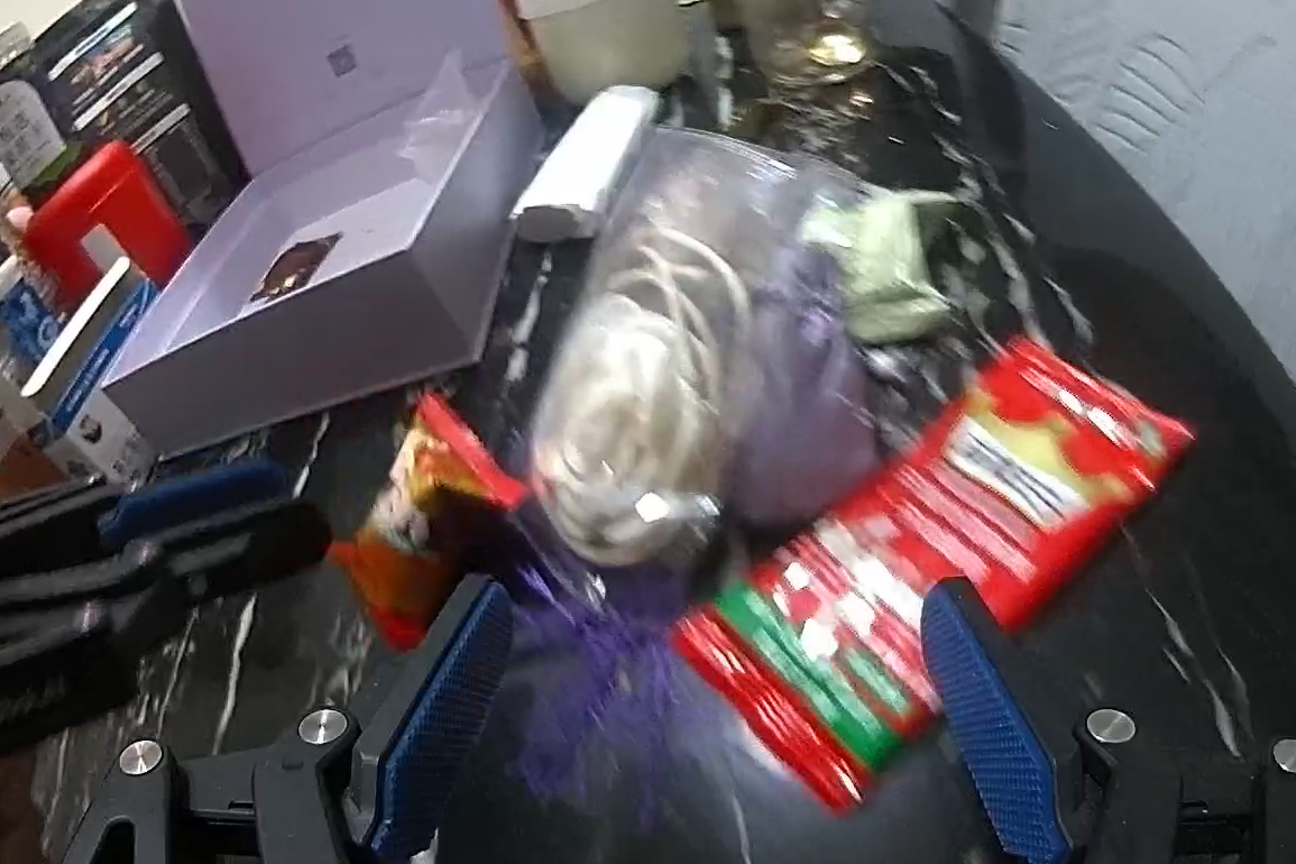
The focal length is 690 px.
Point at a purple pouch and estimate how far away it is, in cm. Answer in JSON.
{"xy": [808, 444], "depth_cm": 16.8}
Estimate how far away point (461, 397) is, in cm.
25.3
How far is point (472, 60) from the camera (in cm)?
37.4
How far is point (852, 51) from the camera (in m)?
0.353
